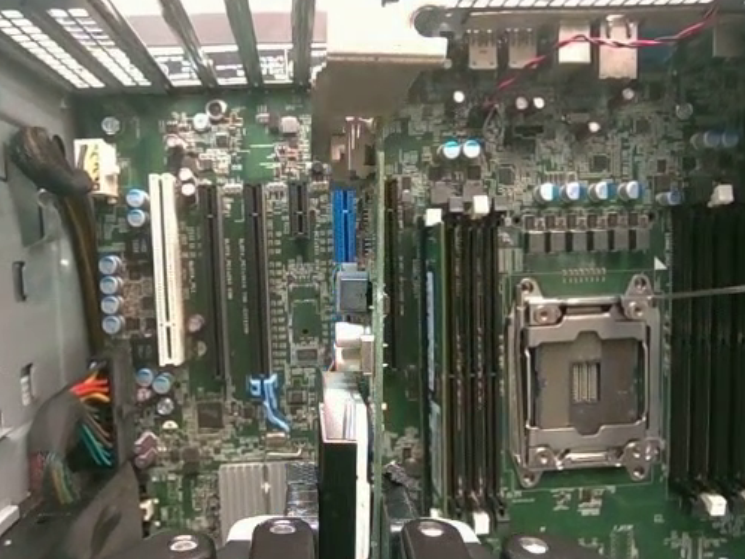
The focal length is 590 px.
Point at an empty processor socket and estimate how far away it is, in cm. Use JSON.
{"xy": [586, 376], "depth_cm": 28.4}
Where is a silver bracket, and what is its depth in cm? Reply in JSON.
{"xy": [382, 40], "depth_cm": 11.1}
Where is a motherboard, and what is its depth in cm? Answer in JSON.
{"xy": [291, 310], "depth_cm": 27.9}
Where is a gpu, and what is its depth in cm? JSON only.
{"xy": [343, 532], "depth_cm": 12.2}
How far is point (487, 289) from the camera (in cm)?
27.8
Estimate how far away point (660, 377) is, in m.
0.29
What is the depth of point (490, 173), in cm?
27.7
